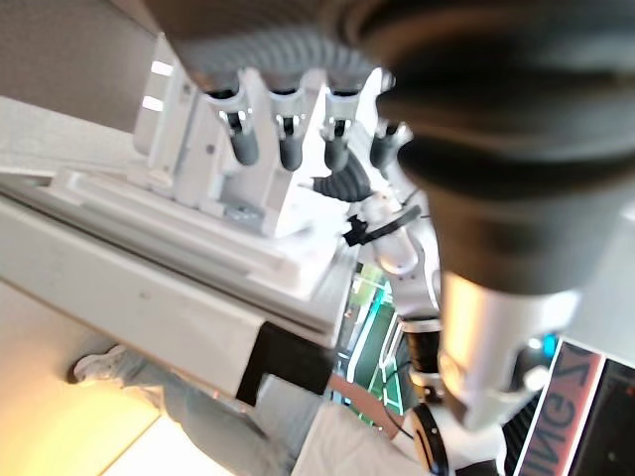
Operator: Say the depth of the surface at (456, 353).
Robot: 0.100 m.
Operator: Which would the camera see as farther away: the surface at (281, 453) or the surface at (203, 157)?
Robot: The surface at (281, 453).
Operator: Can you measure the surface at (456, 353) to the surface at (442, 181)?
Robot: 0.063 m.
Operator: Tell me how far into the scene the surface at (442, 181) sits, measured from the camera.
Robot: 0.063 m.
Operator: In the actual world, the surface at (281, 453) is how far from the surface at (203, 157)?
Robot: 1.065 m.
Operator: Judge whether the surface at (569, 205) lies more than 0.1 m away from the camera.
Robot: Nope.
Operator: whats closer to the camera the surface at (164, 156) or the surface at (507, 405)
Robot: The surface at (507, 405).
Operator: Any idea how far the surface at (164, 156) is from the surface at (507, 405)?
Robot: 0.341 m.
